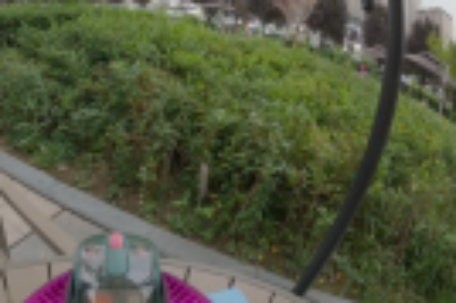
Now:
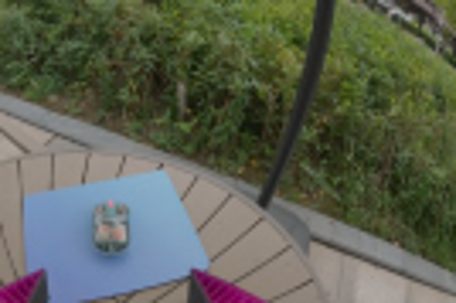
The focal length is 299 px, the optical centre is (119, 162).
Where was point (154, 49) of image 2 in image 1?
[176, 125]
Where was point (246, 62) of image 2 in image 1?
[278, 145]
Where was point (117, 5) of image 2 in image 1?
[140, 74]
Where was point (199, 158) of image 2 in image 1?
[217, 244]
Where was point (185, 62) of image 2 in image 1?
[210, 142]
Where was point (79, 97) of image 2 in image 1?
[91, 169]
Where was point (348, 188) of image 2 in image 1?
[366, 268]
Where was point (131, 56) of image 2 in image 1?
[152, 130]
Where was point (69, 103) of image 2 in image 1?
[80, 175]
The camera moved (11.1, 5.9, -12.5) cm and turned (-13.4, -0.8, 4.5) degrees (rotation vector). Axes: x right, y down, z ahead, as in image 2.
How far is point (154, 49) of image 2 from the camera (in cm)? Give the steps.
Same point in image 1: (176, 125)
Lens distortion: too large to triangulate
Estimated depth ≈ 170.9 cm
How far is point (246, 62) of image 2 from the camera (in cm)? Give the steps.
Same point in image 1: (278, 145)
Lens distortion: too large to triangulate
Estimated depth ≈ 132.0 cm
